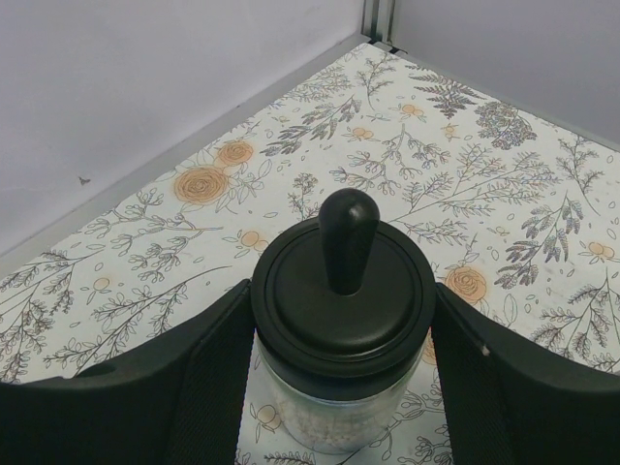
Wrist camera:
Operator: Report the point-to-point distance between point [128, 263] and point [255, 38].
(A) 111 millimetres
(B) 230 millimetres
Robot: (B) 230 millimetres
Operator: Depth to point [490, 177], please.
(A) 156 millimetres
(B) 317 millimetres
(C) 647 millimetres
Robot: (B) 317 millimetres
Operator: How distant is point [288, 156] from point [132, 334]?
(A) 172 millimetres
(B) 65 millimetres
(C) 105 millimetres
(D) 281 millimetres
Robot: (A) 172 millimetres
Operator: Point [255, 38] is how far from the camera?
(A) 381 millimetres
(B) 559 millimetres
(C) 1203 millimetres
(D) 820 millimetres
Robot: (A) 381 millimetres
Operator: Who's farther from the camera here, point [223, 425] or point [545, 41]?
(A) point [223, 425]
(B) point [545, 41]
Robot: (B) point [545, 41]
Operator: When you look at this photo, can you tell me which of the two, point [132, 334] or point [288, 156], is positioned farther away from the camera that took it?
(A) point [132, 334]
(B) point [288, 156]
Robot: (B) point [288, 156]
